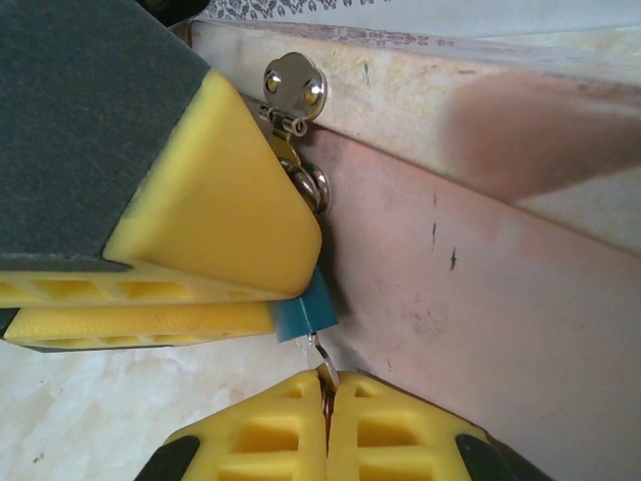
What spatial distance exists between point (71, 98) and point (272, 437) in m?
0.064

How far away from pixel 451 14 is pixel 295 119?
0.479 meters

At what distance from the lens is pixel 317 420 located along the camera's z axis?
0.069 meters

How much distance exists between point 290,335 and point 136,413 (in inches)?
6.64

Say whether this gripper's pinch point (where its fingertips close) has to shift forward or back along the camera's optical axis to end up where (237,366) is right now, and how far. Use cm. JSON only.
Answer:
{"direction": "forward", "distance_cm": 11.8}

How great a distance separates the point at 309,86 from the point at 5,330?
8.2cm

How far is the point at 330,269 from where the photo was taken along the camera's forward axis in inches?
3.55

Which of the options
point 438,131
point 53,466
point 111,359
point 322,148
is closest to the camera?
point 438,131

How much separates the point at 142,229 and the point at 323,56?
48 millimetres

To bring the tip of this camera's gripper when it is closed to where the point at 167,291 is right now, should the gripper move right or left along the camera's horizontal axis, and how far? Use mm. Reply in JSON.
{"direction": "left", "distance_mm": 26}

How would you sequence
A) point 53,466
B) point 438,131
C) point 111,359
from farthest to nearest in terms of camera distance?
point 111,359
point 53,466
point 438,131

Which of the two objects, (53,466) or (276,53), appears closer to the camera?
(276,53)

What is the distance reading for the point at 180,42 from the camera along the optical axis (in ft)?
0.202

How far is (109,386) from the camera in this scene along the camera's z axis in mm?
227

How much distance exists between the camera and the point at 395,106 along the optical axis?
0.062 m

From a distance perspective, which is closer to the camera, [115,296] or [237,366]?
[115,296]

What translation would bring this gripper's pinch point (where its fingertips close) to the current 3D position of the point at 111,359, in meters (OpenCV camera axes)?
(-0.130, 0.036, 0.148)

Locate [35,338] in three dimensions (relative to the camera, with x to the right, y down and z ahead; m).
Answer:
(-0.061, 0.020, 0.083)

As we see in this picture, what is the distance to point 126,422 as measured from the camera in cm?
20.6

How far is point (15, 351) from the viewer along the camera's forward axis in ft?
0.894

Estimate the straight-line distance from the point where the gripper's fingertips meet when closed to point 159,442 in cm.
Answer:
14.2

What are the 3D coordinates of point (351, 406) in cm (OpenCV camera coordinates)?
(0.6, 3.0, 7.3)

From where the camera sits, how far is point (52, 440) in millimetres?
211

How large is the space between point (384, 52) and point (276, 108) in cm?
3.0

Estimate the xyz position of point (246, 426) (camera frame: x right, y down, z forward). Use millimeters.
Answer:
(-13, 32, 70)

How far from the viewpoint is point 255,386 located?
20.0cm

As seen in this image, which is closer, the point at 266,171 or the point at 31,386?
the point at 266,171
